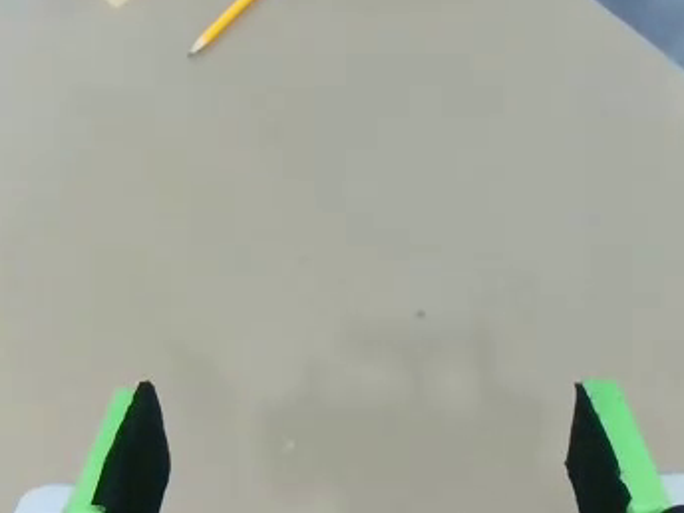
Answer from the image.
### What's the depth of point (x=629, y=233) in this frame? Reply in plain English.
About 44.5 centimetres.

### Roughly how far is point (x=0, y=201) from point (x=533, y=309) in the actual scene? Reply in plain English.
Roughly 37.1 centimetres.

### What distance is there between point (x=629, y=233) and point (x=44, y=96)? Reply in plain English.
Around 42.0 centimetres, point to point.

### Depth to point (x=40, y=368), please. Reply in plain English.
I'd say 45.2 centimetres.

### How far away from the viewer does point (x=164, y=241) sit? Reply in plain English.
That's 46.4 centimetres.

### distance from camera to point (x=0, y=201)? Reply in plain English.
Roughly 47.8 centimetres.

